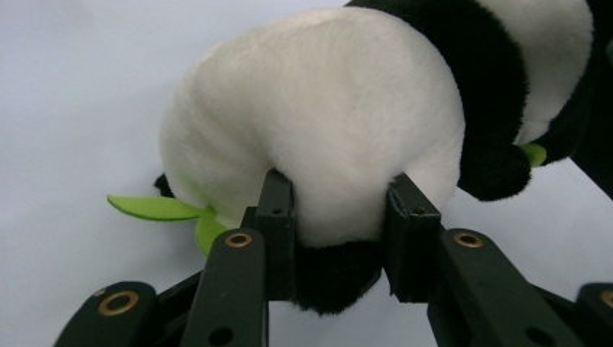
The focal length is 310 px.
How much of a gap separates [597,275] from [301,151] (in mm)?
391

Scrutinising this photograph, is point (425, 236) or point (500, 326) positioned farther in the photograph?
point (425, 236)

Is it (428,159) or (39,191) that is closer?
(428,159)

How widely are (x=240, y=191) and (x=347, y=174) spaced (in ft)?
0.142

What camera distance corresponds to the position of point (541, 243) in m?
0.305

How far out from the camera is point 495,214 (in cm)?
29.6

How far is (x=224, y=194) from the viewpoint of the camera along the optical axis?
0.117m

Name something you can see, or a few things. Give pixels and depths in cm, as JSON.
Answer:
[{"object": "plush panda", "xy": [318, 136], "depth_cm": 10.5}]

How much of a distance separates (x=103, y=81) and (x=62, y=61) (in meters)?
0.024

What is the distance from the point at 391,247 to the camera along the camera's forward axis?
87mm

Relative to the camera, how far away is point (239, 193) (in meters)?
0.114

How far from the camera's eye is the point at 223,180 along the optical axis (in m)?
0.112

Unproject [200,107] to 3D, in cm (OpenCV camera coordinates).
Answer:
(-3.5, -2.2, 10.4)

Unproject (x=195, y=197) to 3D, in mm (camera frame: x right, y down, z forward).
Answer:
(-46, 10, 129)

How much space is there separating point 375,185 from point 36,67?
0.205m

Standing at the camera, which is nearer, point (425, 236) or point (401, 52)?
point (425, 236)

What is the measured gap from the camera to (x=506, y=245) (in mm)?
281

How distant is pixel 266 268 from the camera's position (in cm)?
6.5
